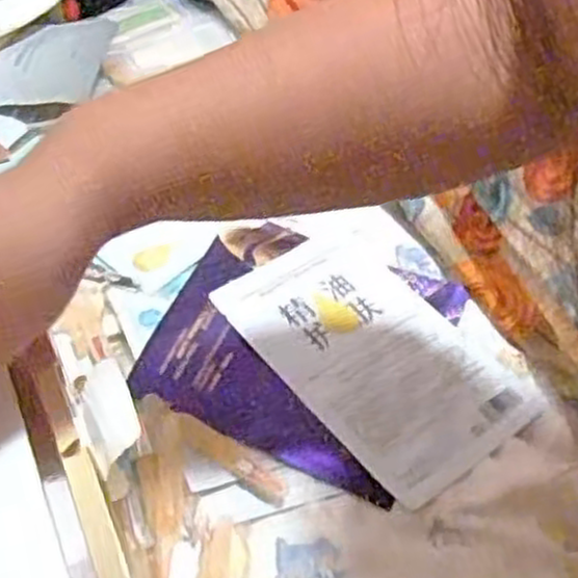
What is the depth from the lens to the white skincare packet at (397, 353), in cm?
45.0
